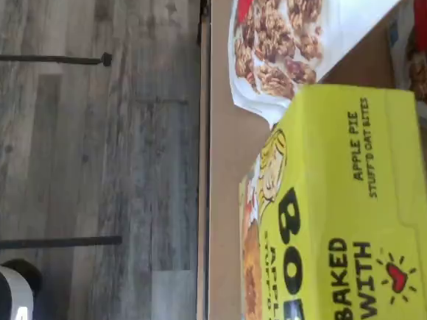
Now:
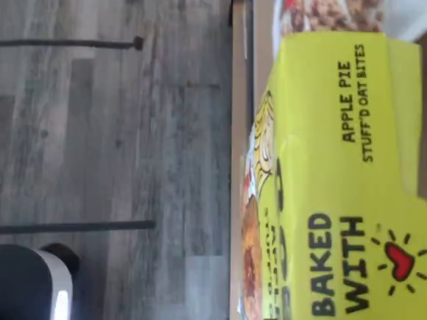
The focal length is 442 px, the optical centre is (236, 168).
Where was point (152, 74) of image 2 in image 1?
[120, 90]
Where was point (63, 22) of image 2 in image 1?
[31, 37]
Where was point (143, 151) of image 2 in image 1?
[110, 166]
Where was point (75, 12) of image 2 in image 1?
[43, 28]
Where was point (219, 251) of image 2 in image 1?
[187, 266]
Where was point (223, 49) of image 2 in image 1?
[191, 67]
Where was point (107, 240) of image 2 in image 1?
[72, 256]
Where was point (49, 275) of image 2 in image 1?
[9, 291]
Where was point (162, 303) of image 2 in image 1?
out of view
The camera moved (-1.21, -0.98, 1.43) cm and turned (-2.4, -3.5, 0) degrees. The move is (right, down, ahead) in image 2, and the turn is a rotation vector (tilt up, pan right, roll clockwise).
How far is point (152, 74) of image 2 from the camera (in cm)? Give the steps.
In image 1: (120, 90)
Lens distortion: small
With the camera's turn undone = (120, 90) rotated by (2.4, 3.5, 0) degrees = (148, 72)
Shift in x = 148 − 152 = -4 px, too small to triangulate
Depth ≈ 112.4 cm
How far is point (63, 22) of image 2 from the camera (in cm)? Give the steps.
In image 1: (31, 37)
Lens distortion: small
With the camera's turn undone = (31, 37) rotated by (2.4, 3.5, 0) degrees = (61, 20)
Shift in x = 61 − 63 = -2 px, too small to triangulate
Depth ≈ 115.8 cm
